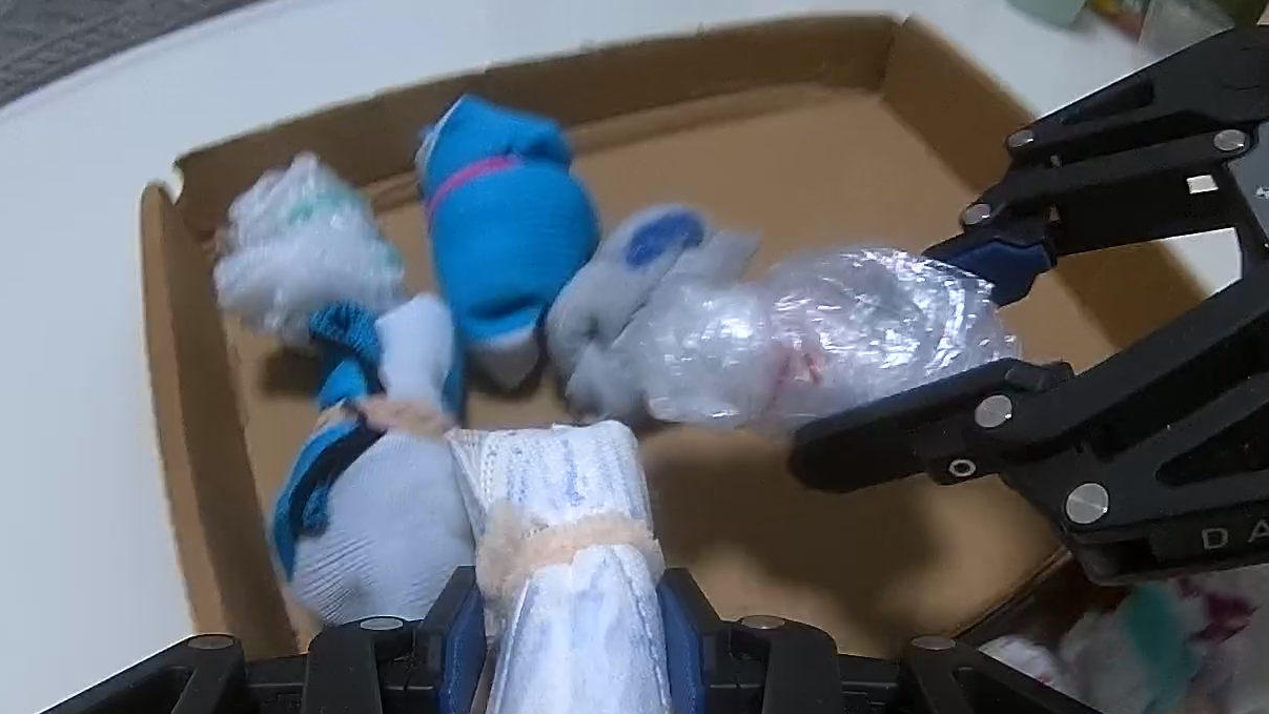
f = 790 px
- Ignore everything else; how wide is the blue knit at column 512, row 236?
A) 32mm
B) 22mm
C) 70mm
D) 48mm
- D) 48mm
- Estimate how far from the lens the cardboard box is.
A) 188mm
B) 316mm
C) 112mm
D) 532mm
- B) 316mm
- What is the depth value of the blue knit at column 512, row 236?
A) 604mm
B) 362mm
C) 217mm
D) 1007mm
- C) 217mm
